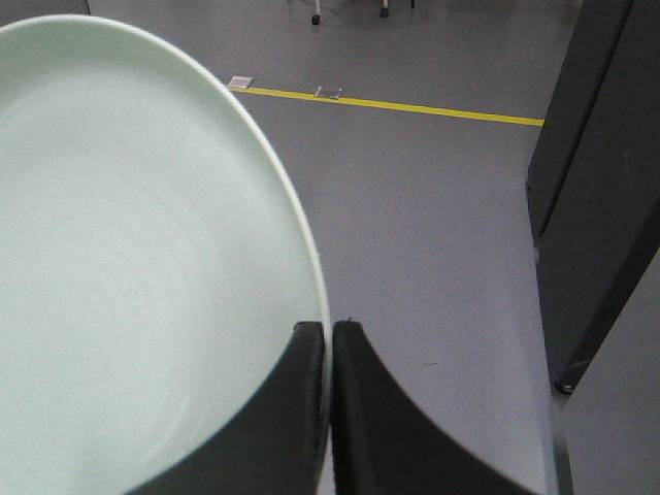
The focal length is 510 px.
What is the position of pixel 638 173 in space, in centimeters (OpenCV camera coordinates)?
(56.5, -10.3, 92.9)

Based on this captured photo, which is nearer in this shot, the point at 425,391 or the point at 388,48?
the point at 425,391

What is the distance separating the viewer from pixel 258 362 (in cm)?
14.2

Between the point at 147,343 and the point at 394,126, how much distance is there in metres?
2.159

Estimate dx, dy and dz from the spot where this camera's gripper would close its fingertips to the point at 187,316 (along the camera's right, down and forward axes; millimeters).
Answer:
(-41, -5, 30)

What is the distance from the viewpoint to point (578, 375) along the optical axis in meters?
1.148

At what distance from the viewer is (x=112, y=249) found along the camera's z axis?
0.158 metres

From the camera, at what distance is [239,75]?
101.99 inches

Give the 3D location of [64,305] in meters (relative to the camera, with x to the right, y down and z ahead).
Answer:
(-0.083, 0.024, 0.162)

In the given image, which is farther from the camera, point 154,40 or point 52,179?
point 52,179

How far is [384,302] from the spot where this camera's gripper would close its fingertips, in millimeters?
1367

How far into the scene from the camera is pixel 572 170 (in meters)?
1.335

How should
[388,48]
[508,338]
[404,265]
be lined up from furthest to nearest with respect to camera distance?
[388,48]
[404,265]
[508,338]

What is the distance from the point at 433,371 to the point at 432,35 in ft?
7.594

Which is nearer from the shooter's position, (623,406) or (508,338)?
(623,406)

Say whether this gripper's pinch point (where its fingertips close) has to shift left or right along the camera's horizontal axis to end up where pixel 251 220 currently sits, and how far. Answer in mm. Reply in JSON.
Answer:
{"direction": "left", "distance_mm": 22}

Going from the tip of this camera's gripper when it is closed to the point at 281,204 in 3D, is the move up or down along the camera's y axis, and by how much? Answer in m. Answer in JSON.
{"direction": "up", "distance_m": 0.037}

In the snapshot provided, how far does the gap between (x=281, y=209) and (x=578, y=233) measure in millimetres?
1233

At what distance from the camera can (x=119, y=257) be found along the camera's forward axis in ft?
0.518

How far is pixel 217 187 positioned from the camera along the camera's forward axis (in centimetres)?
14.8

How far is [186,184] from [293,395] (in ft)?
0.285

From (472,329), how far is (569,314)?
0.905 feet

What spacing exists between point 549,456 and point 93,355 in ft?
3.998

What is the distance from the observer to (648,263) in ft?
2.921

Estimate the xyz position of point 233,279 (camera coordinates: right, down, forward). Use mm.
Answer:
(-27, 14, 147)

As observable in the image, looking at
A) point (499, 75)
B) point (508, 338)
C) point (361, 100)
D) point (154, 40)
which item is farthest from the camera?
point (499, 75)

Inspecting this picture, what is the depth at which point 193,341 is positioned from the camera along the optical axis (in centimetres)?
14.9
